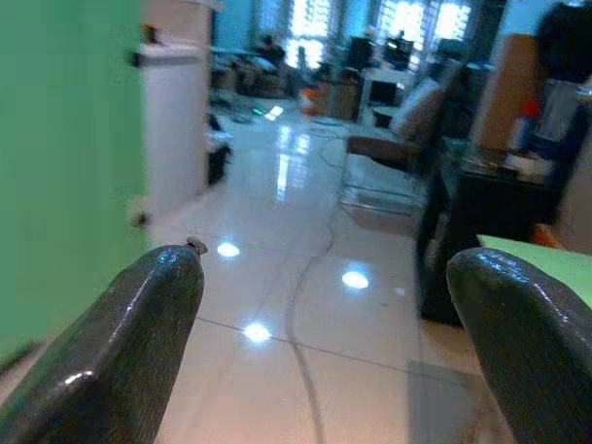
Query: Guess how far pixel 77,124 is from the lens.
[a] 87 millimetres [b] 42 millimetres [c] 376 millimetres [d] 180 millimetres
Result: [c]
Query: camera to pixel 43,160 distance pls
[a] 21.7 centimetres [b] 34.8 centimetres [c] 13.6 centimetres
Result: [b]
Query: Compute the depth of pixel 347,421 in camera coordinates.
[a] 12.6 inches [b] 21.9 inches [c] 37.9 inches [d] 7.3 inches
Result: [c]
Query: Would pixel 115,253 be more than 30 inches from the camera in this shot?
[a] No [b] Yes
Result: [a]
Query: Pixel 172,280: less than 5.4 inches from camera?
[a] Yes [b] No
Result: [a]
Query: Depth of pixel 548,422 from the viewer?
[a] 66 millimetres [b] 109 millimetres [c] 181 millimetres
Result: [a]
